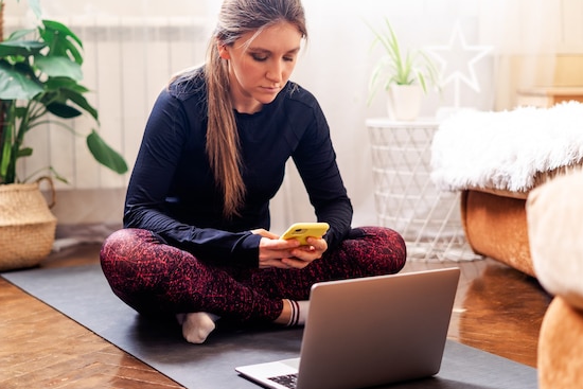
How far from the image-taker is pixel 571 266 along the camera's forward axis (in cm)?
94

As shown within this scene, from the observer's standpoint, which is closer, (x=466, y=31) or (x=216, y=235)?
(x=216, y=235)

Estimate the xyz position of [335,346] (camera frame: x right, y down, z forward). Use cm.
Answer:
(7, 24, 143)

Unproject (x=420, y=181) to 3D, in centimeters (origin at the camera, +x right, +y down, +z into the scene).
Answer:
(48, -5, 338)

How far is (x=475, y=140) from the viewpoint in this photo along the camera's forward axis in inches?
99.0

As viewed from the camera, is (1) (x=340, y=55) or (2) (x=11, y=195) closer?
(2) (x=11, y=195)

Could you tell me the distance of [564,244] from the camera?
3.12ft

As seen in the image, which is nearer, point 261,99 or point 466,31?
point 261,99

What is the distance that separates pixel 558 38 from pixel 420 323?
223 cm

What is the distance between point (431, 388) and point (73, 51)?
1798 mm

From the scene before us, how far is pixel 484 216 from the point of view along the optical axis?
102 inches

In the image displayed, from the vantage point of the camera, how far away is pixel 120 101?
3192mm

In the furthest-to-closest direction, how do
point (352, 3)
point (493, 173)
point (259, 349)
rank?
point (352, 3)
point (493, 173)
point (259, 349)

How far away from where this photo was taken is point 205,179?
202 cm

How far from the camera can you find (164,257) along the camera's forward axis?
5.98 feet

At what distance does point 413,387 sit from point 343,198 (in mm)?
663

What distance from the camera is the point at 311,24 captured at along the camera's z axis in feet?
10.8

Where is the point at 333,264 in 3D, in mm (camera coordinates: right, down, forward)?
(92, 155, 2023)

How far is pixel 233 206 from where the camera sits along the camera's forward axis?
204 cm

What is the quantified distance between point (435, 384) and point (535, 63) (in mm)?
2122

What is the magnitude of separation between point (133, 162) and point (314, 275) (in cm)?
140

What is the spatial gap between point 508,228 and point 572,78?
4.17ft

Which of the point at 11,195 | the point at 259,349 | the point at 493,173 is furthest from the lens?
the point at 11,195
